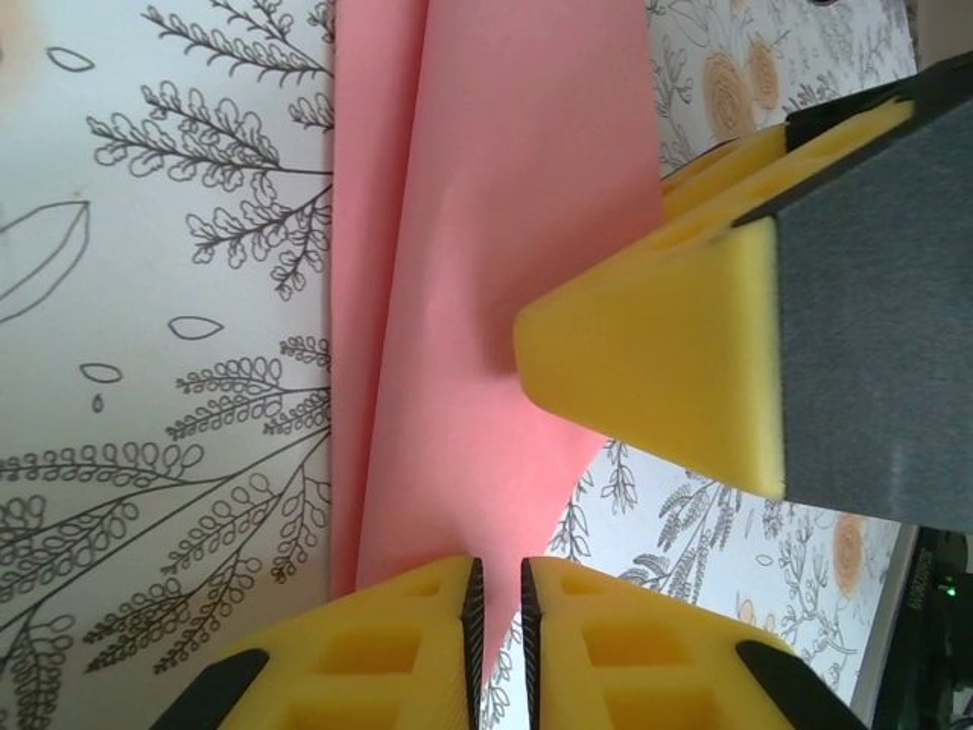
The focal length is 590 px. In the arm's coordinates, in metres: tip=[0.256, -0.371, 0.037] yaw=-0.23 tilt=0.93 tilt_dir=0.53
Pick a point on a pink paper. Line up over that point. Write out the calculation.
Pink paper: at (532, 171)
Going straight down, the gripper lands at: (423, 564)
Gap right in the image ≈ 0.002 m
Gap up in the image ≈ 0.066 m
Image right, in the arm's axes = (cos(yaw), sin(yaw)) = (cos(-0.23), sin(-0.23)) = (0.974, -0.228)
Image up, in the arm's axes = (-sin(yaw), cos(yaw)) = (0.228, 0.974)
Move = gap right × image right + gap up × image up = 0.002 × (0.974, -0.228) + 0.066 × (0.228, 0.974) = (0.017, 0.064) m
New position = tip + move = (0.256, -0.371) + (0.017, 0.064) = (0.273, -0.307) m
Length of the move = √(0.017² + 0.064²) = 0.066 m
Lined up already (within 0.02 m)? 0.066 ≥ 0.02, so no
